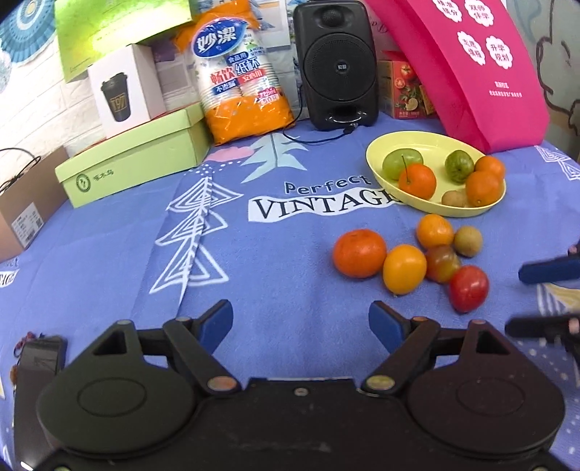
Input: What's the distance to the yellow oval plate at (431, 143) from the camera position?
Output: 34.9 centimeters
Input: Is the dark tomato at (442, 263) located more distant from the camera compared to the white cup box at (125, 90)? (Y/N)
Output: N
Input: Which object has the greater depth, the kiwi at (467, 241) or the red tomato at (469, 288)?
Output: The kiwi
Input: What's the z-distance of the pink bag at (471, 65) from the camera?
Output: 30.2 centimeters
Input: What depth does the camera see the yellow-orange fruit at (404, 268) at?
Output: 17.5 centimeters
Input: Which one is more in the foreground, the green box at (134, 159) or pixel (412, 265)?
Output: Pixel (412, 265)
